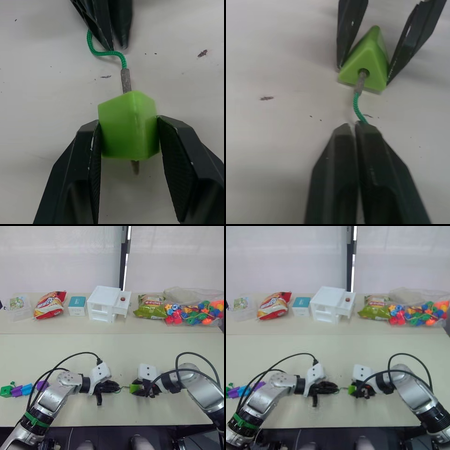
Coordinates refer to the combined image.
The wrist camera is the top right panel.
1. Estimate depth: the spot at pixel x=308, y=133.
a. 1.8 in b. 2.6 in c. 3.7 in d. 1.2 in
c.
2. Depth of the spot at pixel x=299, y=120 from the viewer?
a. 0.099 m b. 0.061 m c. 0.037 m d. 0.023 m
a.
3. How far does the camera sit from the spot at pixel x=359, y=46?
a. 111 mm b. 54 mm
a.
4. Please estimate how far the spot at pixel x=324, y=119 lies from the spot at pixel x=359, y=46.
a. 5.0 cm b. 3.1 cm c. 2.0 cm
a.
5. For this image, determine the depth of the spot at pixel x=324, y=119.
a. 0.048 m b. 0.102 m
b.
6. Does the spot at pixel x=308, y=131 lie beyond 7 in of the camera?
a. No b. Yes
a.
